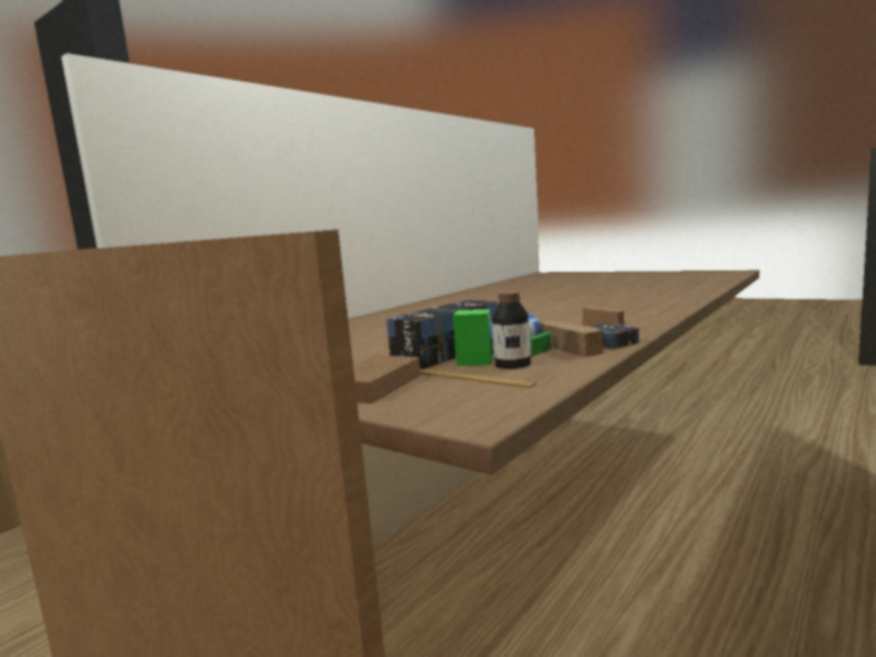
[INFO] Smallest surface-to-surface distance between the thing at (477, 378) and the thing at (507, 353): 2.0 inches
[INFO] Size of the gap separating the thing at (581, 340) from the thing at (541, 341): 0.3 inches
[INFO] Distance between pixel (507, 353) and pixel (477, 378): 2.7 inches
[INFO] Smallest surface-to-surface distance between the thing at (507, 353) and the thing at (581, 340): 3.0 inches
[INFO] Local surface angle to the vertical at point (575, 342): 0 deg
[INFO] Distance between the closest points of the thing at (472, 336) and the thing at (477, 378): 1.6 inches
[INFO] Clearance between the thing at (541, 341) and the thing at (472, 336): 2.1 inches
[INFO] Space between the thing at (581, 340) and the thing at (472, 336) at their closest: 4.4 inches
